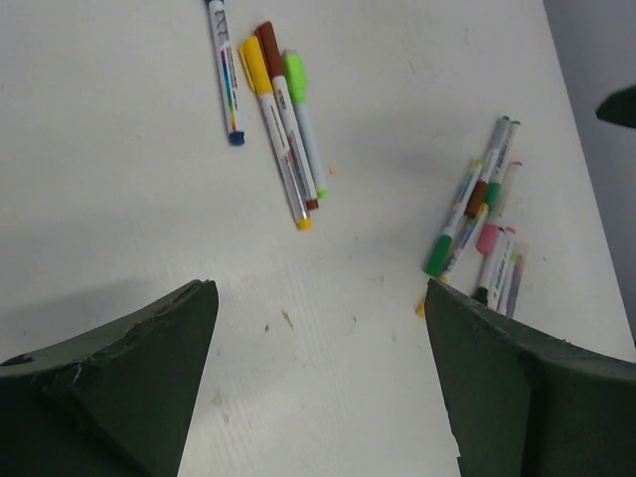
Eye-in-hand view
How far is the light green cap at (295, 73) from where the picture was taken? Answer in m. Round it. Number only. 0.28
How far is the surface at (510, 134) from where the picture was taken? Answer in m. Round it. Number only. 0.42
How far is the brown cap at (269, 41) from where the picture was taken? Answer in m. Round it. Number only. 0.28
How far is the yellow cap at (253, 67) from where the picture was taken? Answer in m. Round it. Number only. 0.27
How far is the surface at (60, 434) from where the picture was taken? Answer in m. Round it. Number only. 0.06
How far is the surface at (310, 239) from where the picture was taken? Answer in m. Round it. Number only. 0.29
